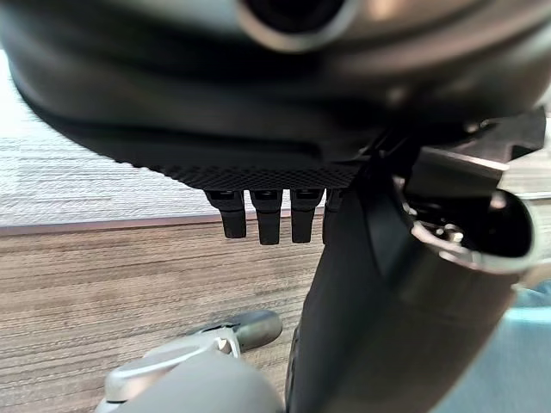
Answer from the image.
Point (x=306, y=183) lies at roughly 9 centimeters from the camera.
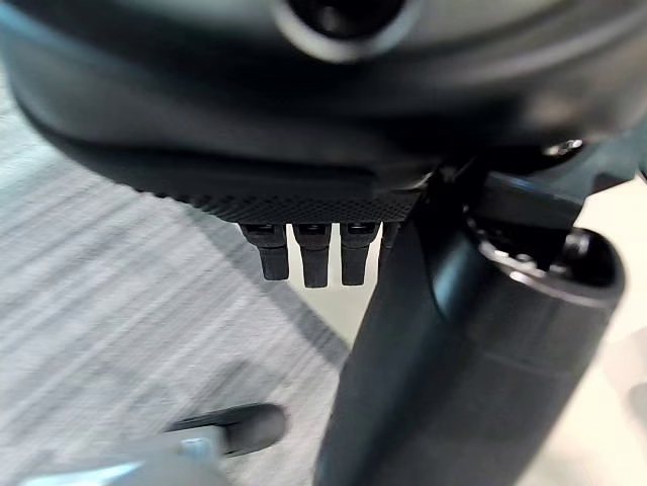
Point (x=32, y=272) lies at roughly 50 centimeters from the camera.
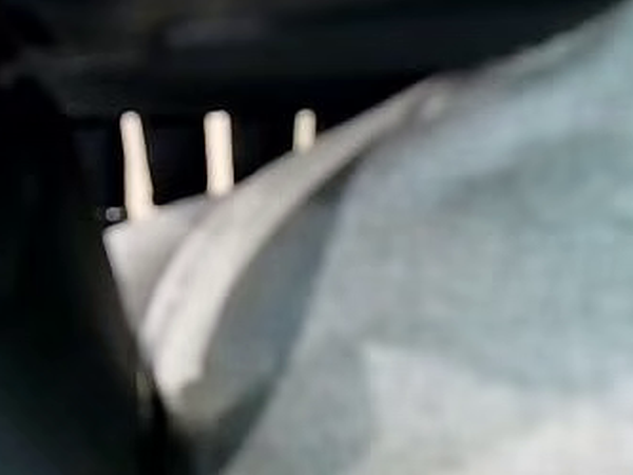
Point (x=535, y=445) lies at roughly 9 centimeters from the camera.
